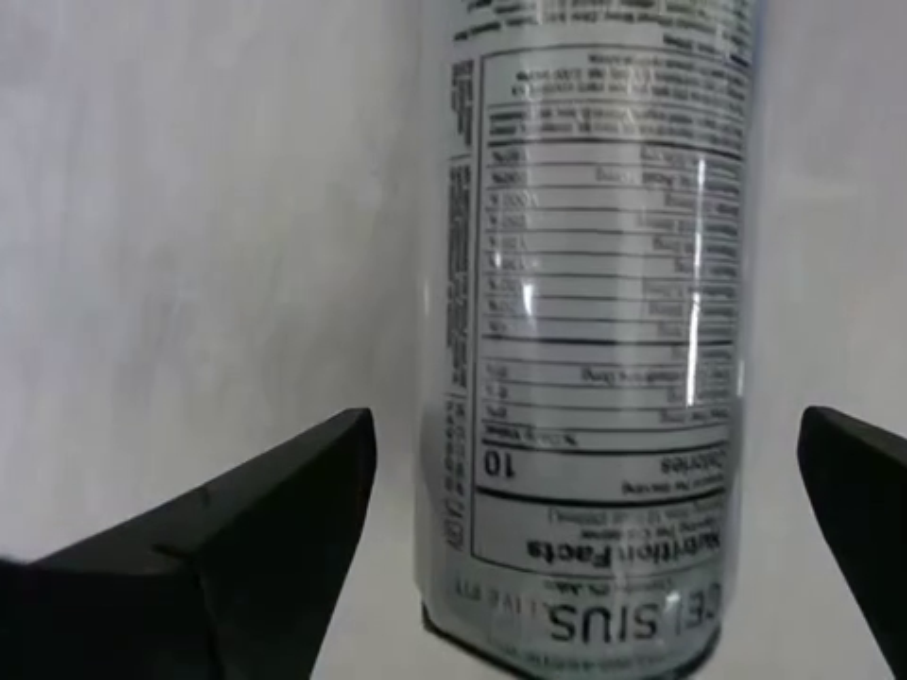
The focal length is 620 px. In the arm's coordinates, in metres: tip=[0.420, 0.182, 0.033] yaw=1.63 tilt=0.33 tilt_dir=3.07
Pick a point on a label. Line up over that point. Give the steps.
Label: pixel (590, 323)
Spot straight below the gripper: (597, 445)
Error right in the image ≈ -0.004 m
Error up in the image ≈ 0.021 m
Image right, in the arm's axes = (cos(yaw), sin(yaw)) = (cos(1.63), sin(1.63)) = (-0.059, 0.998)
Image up, in the arm's axes = (-sin(yaw), cos(yaw)) = (-0.998, -0.059)
Move = error right × image right + error up × image up = -0.004 × (-0.059, 0.998) + 0.021 × (-0.998, -0.059) = (-0.021, -0.005) m
Goal = tip + move = (0.420, 0.182) + (-0.021, -0.005) = (0.399, 0.177) m
Distance to move = √((-0.021)² + (-0.005)²) = 0.022 m
Lined up before moving (within 0.02 m)? 0.022 ≥ 0.02, so no
